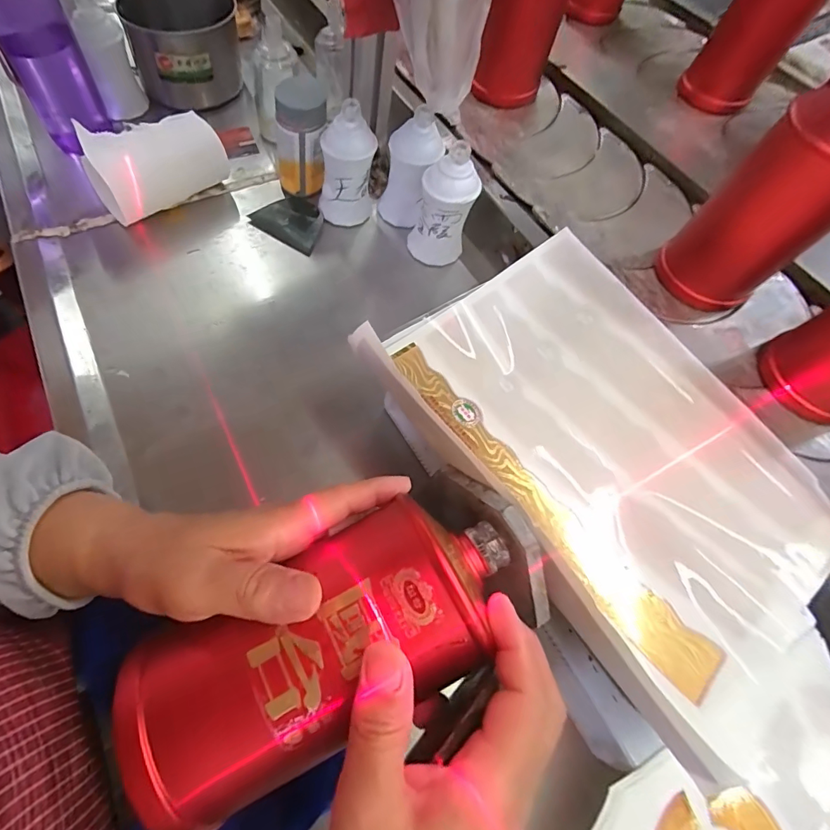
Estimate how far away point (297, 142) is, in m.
0.460
